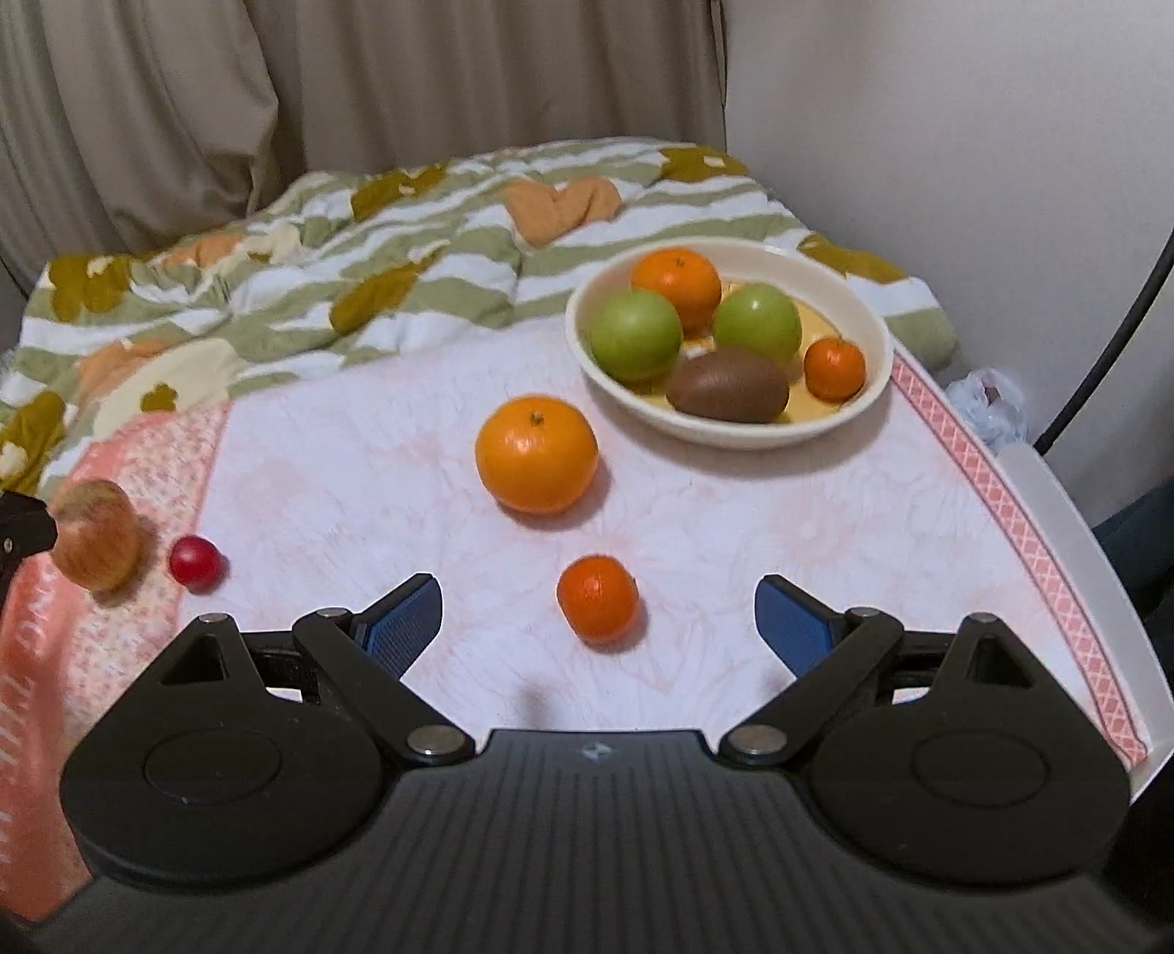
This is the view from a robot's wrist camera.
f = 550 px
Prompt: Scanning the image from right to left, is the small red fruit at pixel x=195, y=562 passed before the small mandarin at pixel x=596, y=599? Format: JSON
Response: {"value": "no"}

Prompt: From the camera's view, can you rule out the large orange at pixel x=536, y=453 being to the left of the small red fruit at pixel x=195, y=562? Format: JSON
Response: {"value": "yes"}

